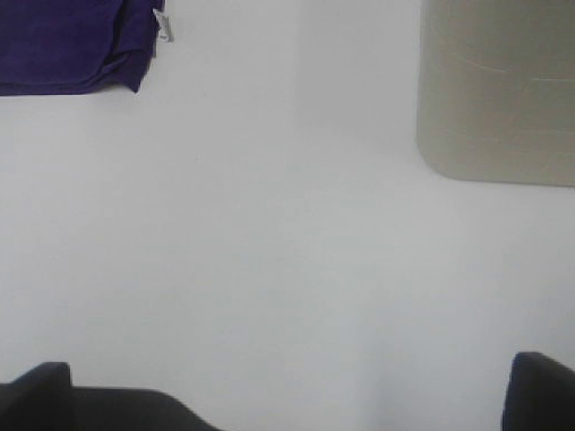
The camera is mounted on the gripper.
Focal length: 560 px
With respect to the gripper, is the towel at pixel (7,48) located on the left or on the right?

left

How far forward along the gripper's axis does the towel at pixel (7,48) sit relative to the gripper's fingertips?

~37.8cm

